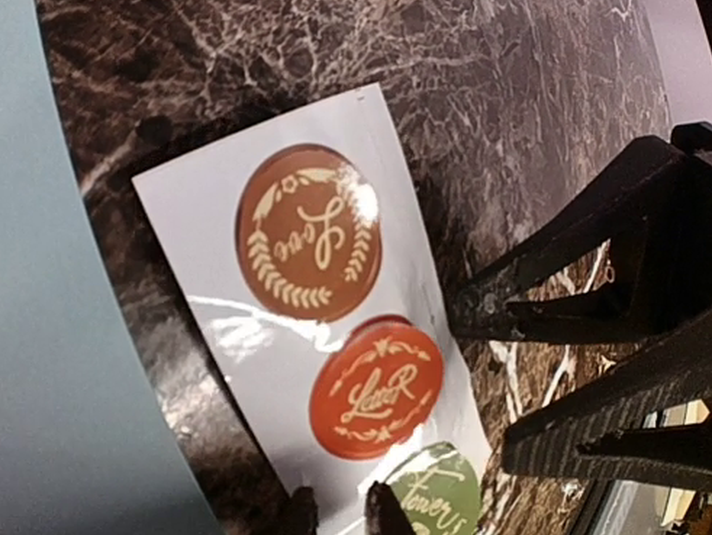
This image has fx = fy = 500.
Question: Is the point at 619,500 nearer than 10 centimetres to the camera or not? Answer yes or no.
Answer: no

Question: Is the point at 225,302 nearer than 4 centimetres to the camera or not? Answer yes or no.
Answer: no

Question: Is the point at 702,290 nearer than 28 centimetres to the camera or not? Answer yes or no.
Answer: yes

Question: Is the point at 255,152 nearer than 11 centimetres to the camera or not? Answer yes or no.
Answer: yes

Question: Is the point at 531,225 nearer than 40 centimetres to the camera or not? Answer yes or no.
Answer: yes

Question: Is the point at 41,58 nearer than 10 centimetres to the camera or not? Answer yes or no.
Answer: yes

